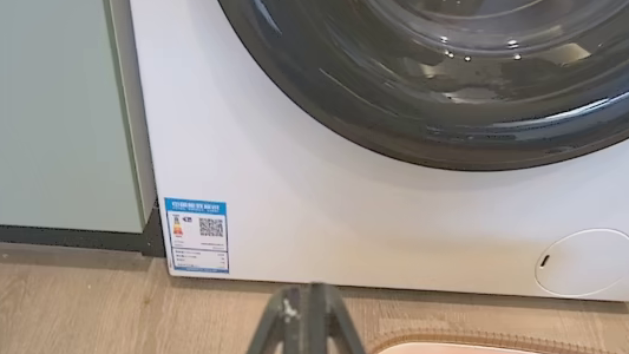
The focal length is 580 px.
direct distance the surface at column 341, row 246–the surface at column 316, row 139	5.8 inches
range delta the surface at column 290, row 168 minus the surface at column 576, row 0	3.9 inches
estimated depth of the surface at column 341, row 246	26.1 inches
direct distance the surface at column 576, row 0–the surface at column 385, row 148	8.0 inches
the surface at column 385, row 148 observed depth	21.3 inches
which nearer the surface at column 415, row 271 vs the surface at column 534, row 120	the surface at column 534, row 120
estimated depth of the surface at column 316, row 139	22.6 inches
